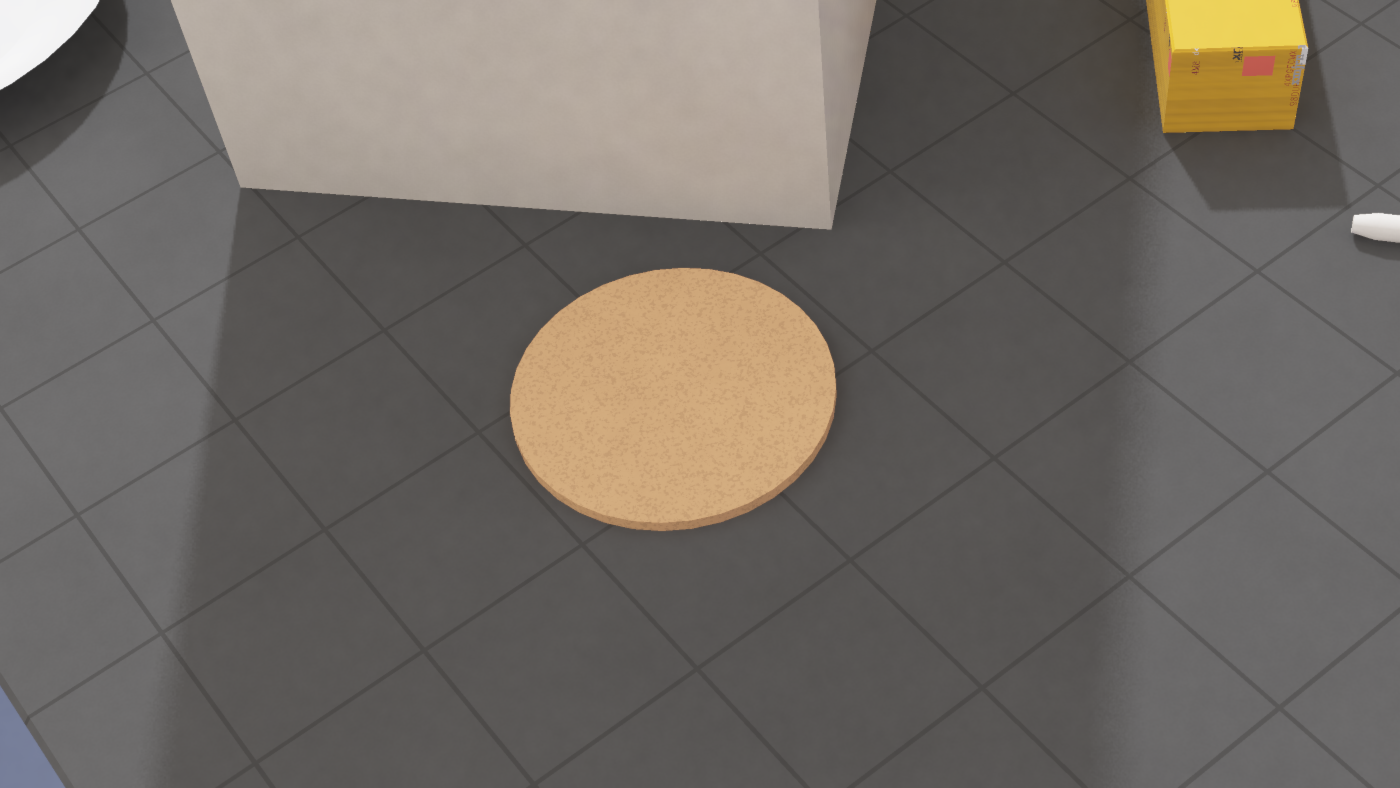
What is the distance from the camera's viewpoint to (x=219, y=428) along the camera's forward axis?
0.620m

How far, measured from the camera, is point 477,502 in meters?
0.594

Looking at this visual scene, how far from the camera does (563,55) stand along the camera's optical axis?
611 mm

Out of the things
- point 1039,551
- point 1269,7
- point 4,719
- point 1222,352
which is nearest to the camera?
point 1039,551

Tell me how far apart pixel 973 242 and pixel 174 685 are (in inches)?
10.81

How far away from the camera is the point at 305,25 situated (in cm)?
62.1

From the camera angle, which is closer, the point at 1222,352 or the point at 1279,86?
the point at 1222,352

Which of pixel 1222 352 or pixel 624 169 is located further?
pixel 624 169

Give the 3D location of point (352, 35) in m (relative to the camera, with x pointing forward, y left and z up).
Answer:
(0.621, 0.106, 0.109)

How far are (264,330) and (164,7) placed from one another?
172 millimetres

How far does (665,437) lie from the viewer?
0.597 metres

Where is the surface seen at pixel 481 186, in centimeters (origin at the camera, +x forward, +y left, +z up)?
(66.4, 7.1, 6.7)

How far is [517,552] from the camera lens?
22.88 inches

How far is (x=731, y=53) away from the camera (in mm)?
599

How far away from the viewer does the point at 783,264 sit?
642 mm

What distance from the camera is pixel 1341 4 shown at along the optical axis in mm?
694

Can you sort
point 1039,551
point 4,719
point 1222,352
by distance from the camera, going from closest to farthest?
point 1039,551 < point 1222,352 < point 4,719

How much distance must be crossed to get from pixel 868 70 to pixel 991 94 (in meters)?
0.043

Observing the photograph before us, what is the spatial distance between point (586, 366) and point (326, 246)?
10.7cm

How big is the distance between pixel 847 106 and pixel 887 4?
0.070 metres

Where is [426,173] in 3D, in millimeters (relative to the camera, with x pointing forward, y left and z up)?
(664, 89, 72)

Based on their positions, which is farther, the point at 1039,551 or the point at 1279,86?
the point at 1279,86

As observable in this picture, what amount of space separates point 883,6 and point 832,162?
0.334ft
